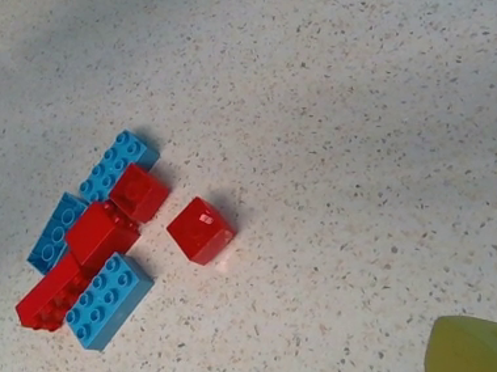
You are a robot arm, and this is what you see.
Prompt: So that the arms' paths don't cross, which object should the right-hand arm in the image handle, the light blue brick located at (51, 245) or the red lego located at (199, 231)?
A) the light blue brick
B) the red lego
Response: B

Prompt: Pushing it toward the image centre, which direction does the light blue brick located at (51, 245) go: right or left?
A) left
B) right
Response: B

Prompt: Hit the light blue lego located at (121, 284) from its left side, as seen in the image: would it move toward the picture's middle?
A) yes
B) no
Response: A

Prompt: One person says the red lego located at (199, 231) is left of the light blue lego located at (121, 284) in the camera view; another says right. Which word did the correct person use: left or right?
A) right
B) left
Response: A

